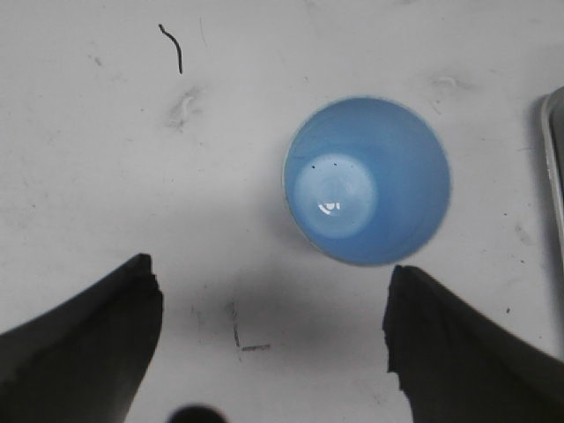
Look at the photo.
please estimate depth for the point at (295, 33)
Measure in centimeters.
28.5cm
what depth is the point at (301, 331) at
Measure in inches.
10.3in
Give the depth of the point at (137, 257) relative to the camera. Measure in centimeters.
10.9cm
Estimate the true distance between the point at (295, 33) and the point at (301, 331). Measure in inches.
7.5in
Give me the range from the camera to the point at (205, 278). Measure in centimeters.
26.1cm
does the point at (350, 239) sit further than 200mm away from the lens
yep
